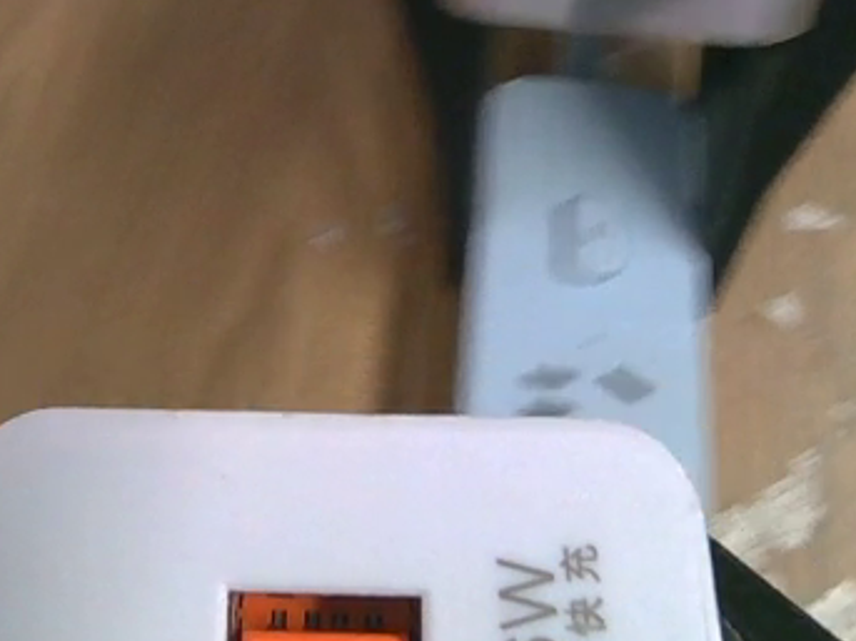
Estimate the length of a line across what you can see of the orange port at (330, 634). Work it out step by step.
Actual size ≈ 1.4 cm
Opposite edges: (231, 632), (420, 637)
Size in pixels = √((420 - 231)² + (637 - 632)²) = 189 px
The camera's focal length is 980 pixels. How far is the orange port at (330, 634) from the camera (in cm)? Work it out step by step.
Distance from the camera = focal length × actual size / size in pixels = 980 × 1.4 / 189 = 7.3 cm
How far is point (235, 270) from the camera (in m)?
0.224
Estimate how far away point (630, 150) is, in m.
0.205
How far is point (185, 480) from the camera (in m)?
0.073
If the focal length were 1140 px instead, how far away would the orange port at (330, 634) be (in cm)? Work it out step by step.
Distance from the camera = focal length × actual size / size in pixels = 1140 × 1.4 / 189 = 8.4 cm
